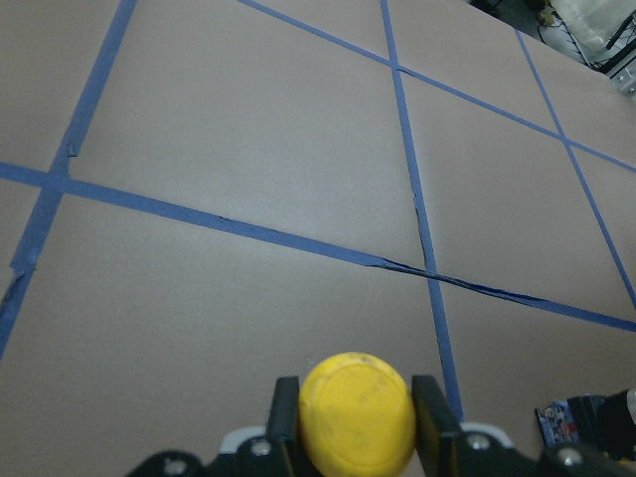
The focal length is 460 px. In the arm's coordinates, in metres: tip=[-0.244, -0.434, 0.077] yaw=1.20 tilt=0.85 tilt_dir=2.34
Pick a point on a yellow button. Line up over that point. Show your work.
Yellow button: pixel (357, 413)
Where the gripper would land: (354, 404)
Error right in the picture: about -0.011 m
Error up in the picture: about -0.011 m
Picture right, in the arm's axes = (cos(yaw), sin(yaw)) = (cos(1.20), sin(1.20)) = (0.362, 0.932)
Picture up, in the arm's axes = (-sin(yaw), cos(yaw)) = (-0.932, 0.362)
Move = error right * picture right + error up * picture up = -0.011 * (0.362, 0.932) + (-0.011) * (-0.932, 0.362) = (0.006, -0.014) m
New position = tip + move = (-0.244, -0.434) + (0.006, -0.014) = (-0.238, -0.448) m
Length of the move = sqrt(0.006^2 + (-0.014)^2) = 0.015 m
Lined up before the move (within 0.02 m)? 0.015 < 0.02, so yes
